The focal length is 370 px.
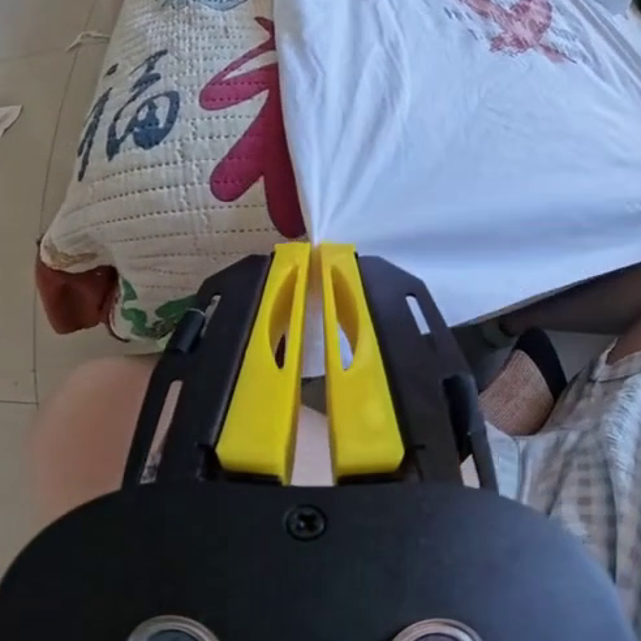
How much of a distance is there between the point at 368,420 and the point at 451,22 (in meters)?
0.368

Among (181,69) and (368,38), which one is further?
(368,38)

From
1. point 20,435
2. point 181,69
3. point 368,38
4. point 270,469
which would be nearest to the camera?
point 270,469

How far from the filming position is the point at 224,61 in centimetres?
18.5

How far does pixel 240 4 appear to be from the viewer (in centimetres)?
20.2

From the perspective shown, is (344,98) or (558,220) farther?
(558,220)

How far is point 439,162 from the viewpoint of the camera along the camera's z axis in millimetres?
215

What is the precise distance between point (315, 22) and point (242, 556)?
0.284m

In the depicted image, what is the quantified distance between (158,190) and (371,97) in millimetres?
146

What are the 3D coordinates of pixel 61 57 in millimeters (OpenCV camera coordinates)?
(-660, -609, 608)

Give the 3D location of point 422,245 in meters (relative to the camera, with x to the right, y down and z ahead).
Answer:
(0.060, -0.042, 0.204)

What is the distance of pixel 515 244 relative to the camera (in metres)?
0.229

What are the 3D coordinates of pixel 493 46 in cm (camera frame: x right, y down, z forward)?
(17.1, -25.2, 25.9)

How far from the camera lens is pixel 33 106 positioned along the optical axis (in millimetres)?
587

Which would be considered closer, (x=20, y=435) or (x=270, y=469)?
(x=270, y=469)

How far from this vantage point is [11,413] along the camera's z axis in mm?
541

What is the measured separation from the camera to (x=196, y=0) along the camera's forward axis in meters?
0.196

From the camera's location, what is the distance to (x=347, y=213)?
0.190m

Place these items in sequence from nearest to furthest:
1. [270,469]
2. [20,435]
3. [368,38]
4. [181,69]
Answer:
[270,469], [181,69], [368,38], [20,435]

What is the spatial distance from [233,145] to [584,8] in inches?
23.81

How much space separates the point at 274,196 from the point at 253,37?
0.127 metres

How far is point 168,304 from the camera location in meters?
0.228

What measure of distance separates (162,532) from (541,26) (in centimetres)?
52.0
